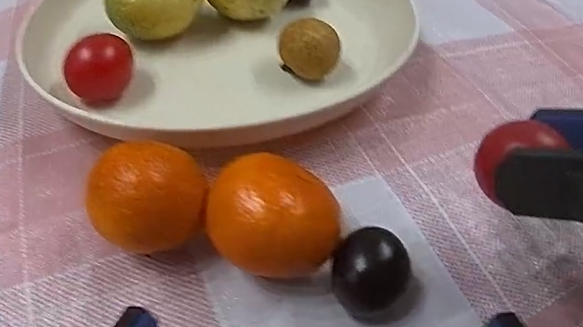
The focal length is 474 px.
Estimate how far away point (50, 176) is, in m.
0.166
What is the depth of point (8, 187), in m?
0.159
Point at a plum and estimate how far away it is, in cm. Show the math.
Pixel: (372, 271)
Opposite edges: (330, 274), (413, 274)
Apparent span = 413 - 330 = 83 px
True span ≈ 2.4 cm
Distance from the camera = focal length × true span / apparent span = 474 × 2.4 / 83 = 13.7 cm
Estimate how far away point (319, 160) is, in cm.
18.3
